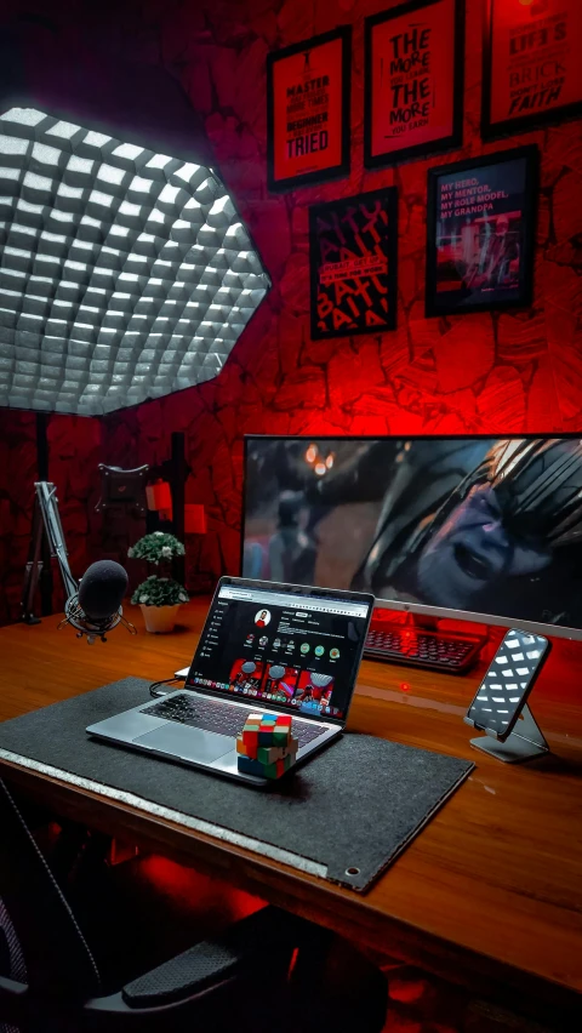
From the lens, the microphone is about 136 cm away.
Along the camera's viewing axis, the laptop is 131 cm out.
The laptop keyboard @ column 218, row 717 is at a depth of 124 cm.
